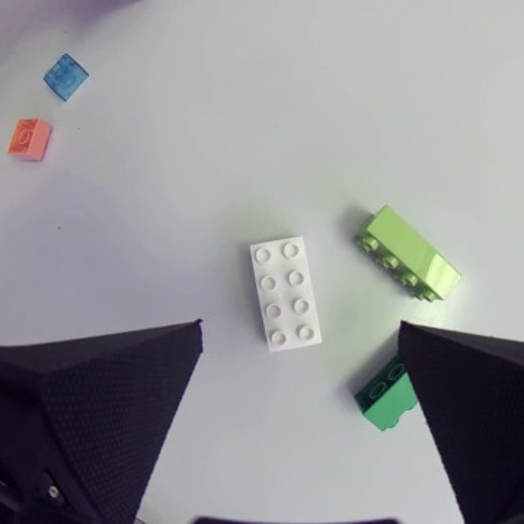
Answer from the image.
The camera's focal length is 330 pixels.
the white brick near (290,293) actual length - 6.2cm
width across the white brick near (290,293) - 3.1cm
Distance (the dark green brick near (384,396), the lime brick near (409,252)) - 8.4cm
